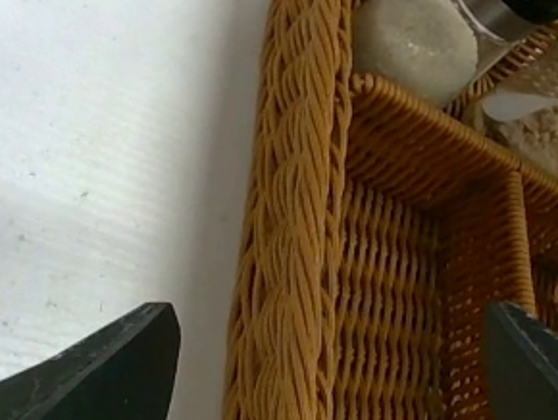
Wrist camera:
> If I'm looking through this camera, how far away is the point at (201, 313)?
27.6 centimetres
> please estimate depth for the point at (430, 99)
33.6 centimetres
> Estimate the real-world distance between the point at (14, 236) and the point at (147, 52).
9.9 centimetres
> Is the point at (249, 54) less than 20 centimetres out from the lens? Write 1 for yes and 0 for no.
0
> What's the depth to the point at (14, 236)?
25.2 centimetres
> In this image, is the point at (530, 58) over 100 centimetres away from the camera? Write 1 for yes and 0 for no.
0
